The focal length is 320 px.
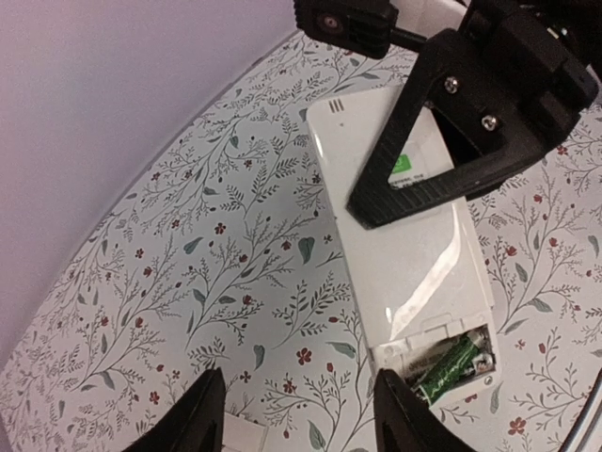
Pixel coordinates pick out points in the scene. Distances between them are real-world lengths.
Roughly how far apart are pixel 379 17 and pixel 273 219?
0.29 metres

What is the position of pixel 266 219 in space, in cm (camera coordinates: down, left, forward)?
(-0.2, 4.0, 40.2)

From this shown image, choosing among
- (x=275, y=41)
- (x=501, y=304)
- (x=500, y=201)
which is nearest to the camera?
(x=501, y=304)

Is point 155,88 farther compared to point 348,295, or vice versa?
point 155,88

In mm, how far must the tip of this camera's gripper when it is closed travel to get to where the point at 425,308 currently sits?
54

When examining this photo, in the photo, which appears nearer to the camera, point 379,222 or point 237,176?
point 379,222

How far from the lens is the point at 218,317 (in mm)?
356

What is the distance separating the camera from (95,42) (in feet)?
1.24

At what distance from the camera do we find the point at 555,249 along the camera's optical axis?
27.5 cm

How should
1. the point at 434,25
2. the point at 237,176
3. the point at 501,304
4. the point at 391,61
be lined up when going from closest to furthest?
the point at 434,25, the point at 501,304, the point at 237,176, the point at 391,61

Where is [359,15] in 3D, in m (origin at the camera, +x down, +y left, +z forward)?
(-0.101, -0.030, 0.135)

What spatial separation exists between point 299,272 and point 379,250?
246mm

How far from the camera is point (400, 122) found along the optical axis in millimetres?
116

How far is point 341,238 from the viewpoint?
0.12m

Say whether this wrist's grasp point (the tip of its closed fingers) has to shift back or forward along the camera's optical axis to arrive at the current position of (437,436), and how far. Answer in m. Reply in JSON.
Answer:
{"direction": "back", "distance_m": 0.037}

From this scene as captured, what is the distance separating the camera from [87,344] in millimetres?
392

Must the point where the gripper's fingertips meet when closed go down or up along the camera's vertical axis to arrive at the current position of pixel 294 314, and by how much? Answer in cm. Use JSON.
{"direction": "down", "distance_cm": 4.7}

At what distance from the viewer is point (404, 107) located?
115 millimetres

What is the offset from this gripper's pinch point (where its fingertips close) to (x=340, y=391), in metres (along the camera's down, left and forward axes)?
(0.112, -0.040, 0.188)

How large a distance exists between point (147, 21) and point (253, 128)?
0.877ft

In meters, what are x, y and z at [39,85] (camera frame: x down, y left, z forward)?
(-0.204, 0.387, 0.344)

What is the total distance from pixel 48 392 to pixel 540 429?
0.67 m

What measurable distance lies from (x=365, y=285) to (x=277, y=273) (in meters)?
0.26

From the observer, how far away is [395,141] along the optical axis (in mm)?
116

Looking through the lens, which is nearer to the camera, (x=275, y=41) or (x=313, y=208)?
(x=313, y=208)

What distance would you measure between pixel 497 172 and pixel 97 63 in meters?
0.54

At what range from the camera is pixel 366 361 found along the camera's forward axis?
0.29 meters
